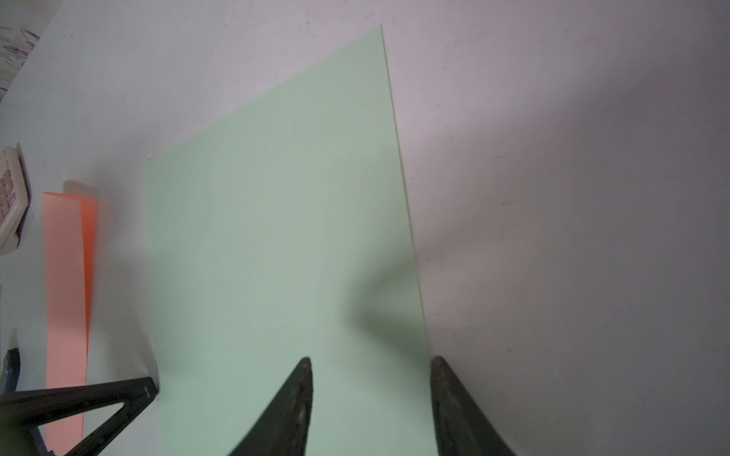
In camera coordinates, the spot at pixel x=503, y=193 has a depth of 8.6 cm.
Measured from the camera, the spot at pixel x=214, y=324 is 15.5 cm away.
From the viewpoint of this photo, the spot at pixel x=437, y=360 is 9.2 cm away.
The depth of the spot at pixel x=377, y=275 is 10.7 cm.
